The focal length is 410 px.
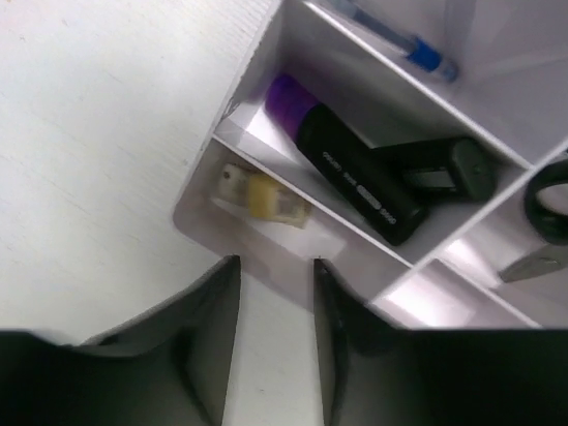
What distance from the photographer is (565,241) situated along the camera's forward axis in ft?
0.489

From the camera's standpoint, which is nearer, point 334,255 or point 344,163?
point 344,163

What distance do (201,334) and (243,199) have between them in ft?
0.517

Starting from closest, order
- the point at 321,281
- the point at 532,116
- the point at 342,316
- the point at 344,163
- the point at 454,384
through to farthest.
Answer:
the point at 454,384 → the point at 342,316 → the point at 321,281 → the point at 532,116 → the point at 344,163

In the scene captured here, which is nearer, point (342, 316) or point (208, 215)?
point (342, 316)

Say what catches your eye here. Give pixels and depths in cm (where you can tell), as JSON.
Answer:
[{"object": "beige eraser", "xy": [265, 198], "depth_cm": 21.8}, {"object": "blue pen", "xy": [370, 21]}, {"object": "purple-black marker", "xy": [345, 171], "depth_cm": 18.4}]

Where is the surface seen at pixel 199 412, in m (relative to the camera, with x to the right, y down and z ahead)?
(-0.017, 0.040, 0.081)

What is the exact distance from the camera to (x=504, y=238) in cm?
25.0

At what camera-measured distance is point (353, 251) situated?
8.94 inches

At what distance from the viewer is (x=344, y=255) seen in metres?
0.239

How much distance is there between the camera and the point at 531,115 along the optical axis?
138 mm

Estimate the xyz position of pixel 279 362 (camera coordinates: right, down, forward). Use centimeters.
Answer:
(-0.3, 10.1, 27.2)

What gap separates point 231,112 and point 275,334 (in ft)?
0.536

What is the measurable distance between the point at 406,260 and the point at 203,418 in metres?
0.106

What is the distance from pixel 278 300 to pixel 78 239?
0.132m

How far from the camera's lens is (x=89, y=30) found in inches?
8.97

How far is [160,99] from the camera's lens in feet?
0.774

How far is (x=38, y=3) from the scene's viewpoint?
22.5 cm
